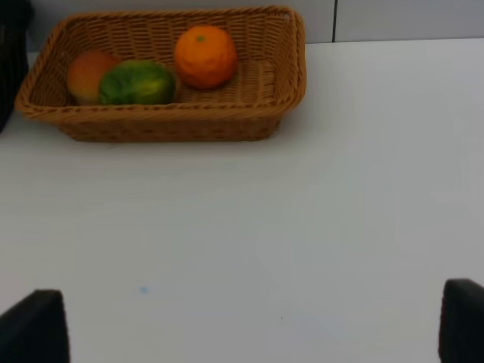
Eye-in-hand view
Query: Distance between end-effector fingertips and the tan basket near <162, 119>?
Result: 0.395 metres, roughly.
